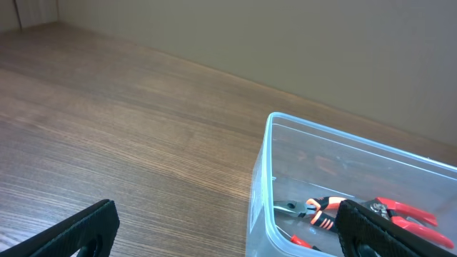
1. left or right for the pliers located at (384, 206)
right
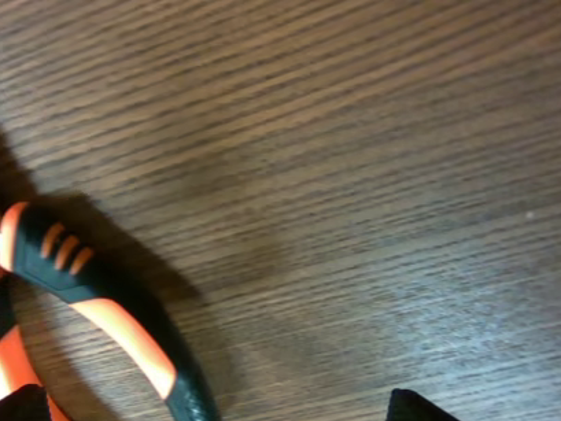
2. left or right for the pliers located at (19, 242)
left
